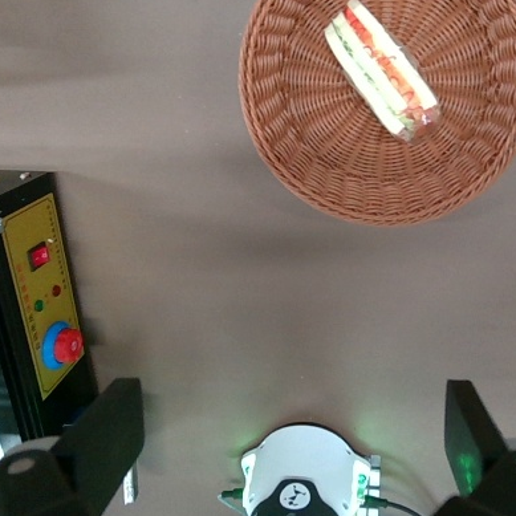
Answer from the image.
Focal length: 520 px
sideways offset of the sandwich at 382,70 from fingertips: 5 cm right
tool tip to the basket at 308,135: 43 cm
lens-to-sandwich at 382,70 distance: 46 cm
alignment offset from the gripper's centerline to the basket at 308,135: 2 cm left; 8 cm up
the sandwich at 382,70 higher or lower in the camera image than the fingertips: higher
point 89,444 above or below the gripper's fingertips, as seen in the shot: below
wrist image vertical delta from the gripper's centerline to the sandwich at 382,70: 14 cm up
